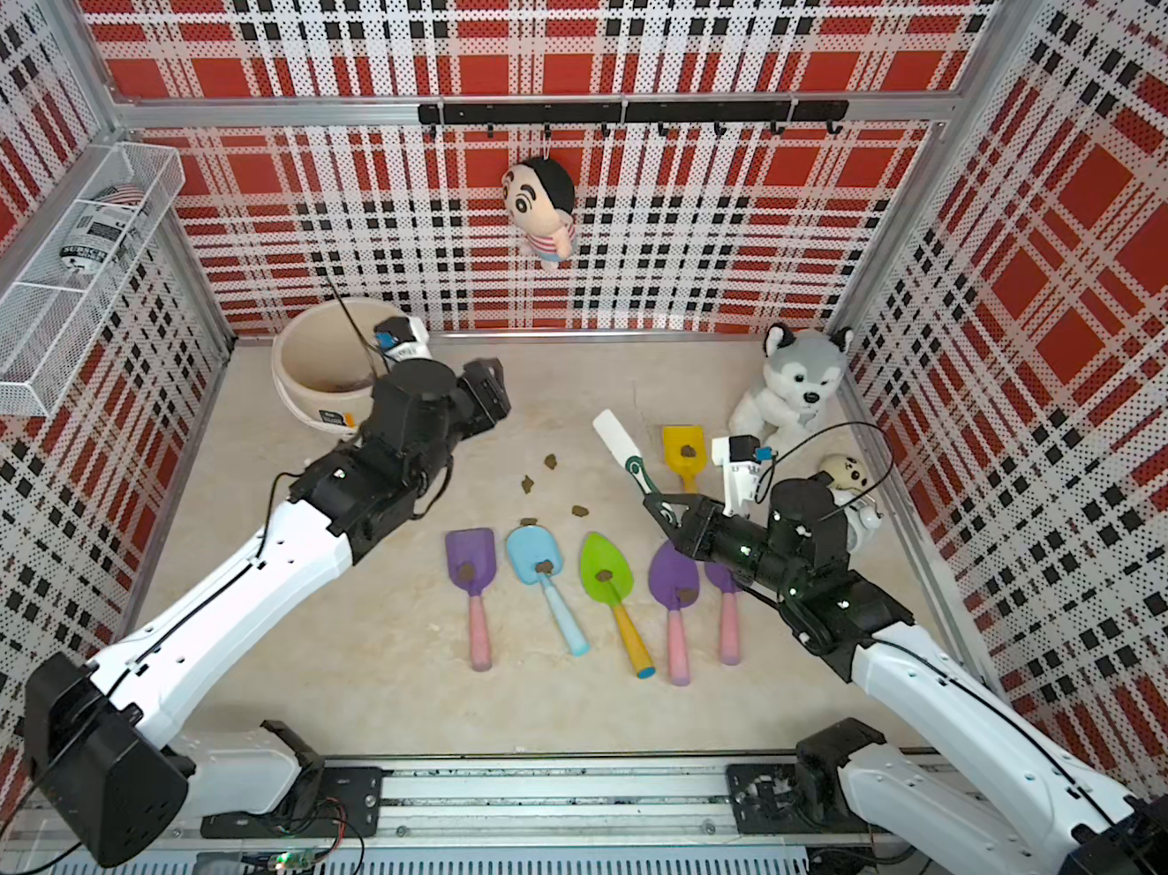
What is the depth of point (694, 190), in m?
1.052
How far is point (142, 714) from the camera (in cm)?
40.0
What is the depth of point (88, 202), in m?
0.814
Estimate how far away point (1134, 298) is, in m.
0.685
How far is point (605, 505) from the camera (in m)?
1.003
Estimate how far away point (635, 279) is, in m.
1.210
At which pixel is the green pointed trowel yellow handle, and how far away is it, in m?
(605, 567), 0.940 m
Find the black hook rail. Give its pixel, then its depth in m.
(772, 112), 0.903 m
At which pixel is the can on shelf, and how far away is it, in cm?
(86, 252), 76.3 cm
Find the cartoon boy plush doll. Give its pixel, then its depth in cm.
(539, 192), 92.0 cm
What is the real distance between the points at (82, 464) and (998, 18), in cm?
133.1
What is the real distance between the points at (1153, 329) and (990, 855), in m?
0.543
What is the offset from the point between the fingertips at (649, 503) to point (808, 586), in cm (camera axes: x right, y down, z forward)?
11.1, 5.0, -17.7
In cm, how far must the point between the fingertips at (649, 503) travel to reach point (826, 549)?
22.7
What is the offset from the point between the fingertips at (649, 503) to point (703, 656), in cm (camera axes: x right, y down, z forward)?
8.7, 21.5, 7.0
